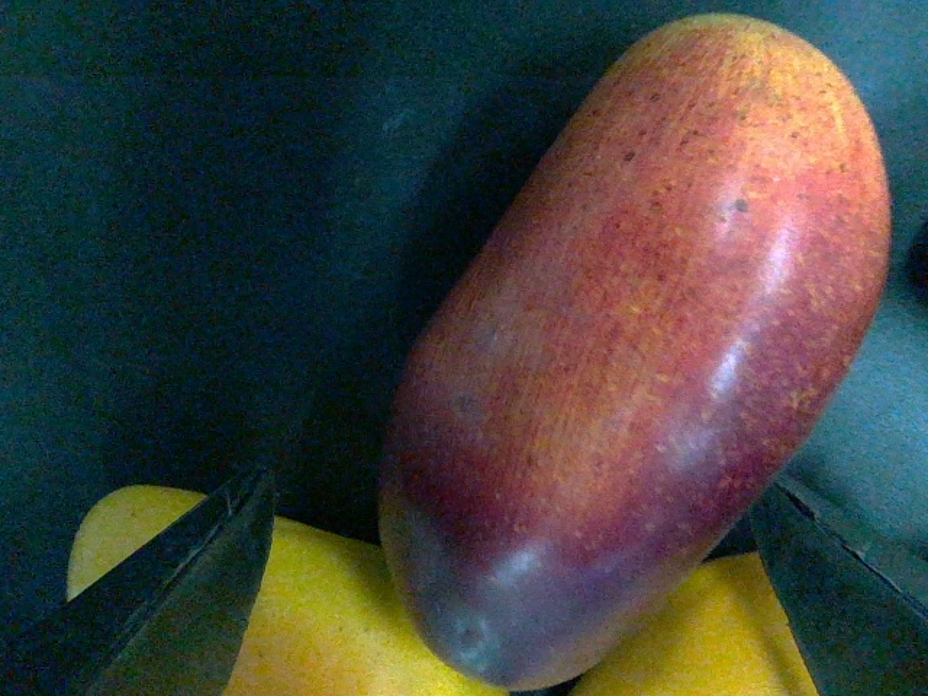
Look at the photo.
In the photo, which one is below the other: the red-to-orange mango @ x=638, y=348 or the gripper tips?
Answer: the gripper tips
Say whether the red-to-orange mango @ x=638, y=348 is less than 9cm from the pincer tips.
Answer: yes
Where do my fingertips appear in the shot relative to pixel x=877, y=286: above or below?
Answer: below
